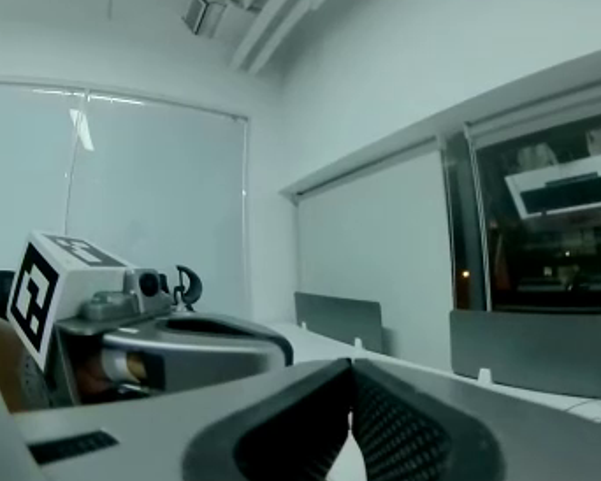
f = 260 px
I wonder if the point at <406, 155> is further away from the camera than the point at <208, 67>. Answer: No.
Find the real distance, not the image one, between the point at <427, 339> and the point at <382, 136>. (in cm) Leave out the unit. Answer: 99.3
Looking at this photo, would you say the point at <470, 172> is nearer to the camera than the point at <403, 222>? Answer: Yes.
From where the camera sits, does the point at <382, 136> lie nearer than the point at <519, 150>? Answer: No.
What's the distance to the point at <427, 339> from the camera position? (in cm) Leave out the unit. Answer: 109.4
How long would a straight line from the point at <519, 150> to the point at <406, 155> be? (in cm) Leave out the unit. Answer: 53.7
